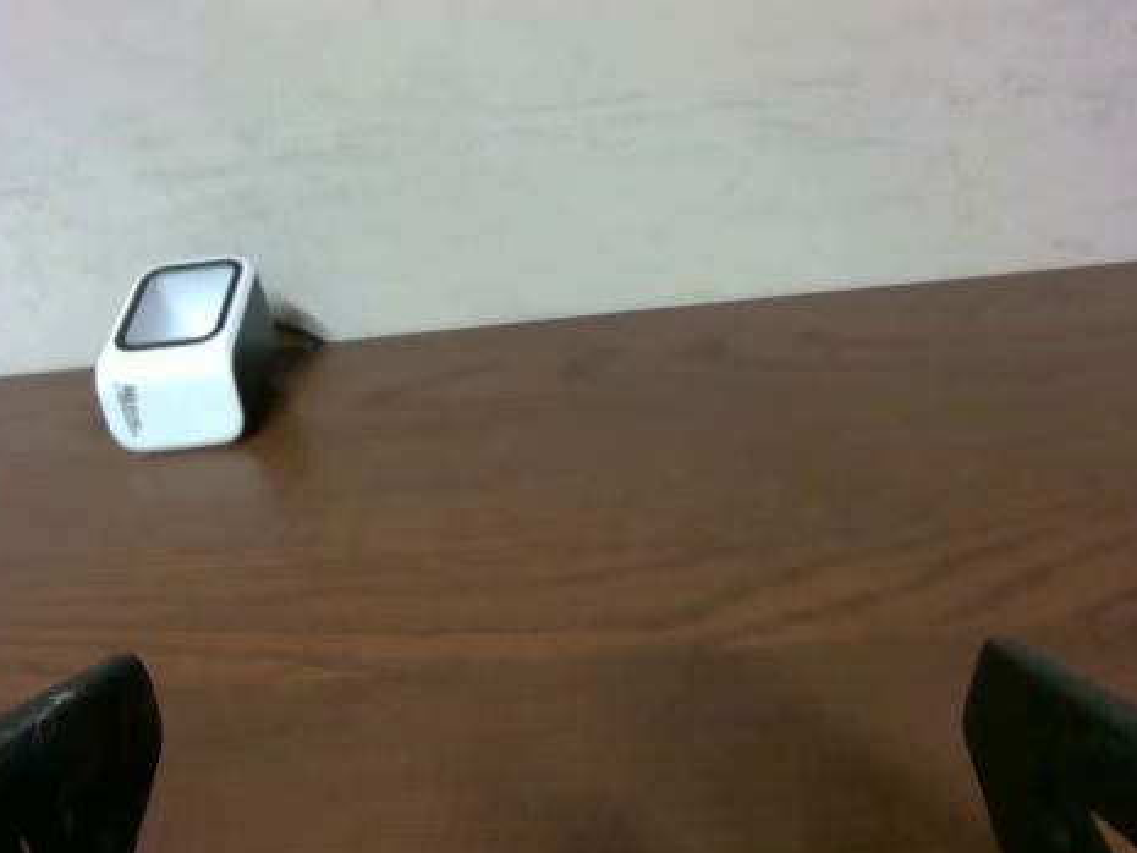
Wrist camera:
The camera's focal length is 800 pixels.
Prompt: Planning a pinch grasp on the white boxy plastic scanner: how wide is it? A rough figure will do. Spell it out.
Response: one hundred twelve millimetres

